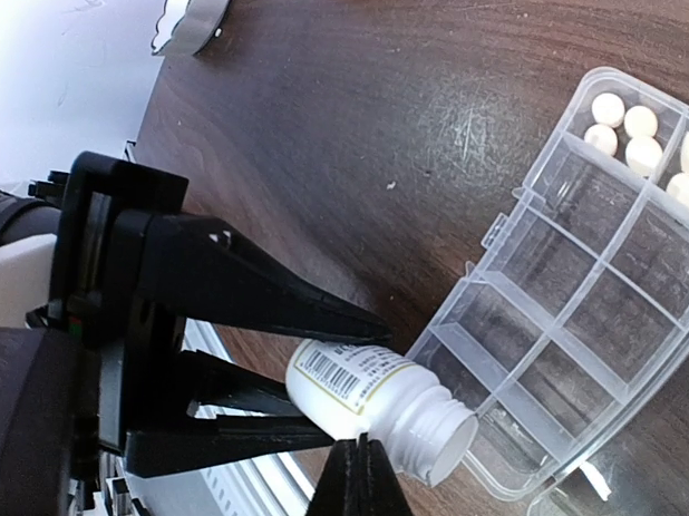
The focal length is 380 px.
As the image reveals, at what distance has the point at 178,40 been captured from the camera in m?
0.32

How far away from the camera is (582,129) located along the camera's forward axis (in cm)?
10.2

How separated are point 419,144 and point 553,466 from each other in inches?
5.28

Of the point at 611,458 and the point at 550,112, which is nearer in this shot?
the point at 611,458

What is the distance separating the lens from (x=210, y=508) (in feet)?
0.89

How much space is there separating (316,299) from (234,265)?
0.084 feet

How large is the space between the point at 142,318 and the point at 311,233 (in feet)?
0.37

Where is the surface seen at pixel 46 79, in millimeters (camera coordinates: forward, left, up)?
(421, 473, 278)

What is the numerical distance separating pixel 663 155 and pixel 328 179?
0.491 ft

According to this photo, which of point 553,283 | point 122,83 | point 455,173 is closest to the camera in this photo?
point 553,283

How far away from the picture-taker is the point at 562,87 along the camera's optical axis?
10.8 cm

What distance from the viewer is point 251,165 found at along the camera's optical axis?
246 mm

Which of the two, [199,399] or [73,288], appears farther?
[199,399]

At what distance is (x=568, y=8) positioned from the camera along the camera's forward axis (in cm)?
10.4

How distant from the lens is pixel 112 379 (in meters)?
0.09

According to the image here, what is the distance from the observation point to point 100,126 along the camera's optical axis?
1.692 feet

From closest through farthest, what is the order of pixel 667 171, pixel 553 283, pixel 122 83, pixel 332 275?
pixel 667 171
pixel 553 283
pixel 332 275
pixel 122 83

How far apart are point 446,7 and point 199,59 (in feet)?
1.03

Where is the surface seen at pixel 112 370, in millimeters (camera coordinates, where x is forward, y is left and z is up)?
(85, 62, -30)

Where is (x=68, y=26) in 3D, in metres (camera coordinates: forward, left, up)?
(0.396, 0.427, 0.353)

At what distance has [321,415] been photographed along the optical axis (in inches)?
4.12

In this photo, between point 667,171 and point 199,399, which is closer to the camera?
point 667,171

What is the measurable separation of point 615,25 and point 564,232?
8.0cm
